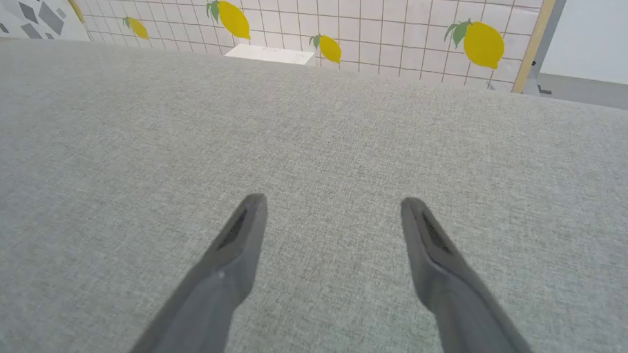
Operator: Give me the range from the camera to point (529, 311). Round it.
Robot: About 0.13 m.
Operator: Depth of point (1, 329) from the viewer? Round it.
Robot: About 0.13 m.
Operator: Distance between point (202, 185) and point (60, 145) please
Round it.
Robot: About 0.12 m.
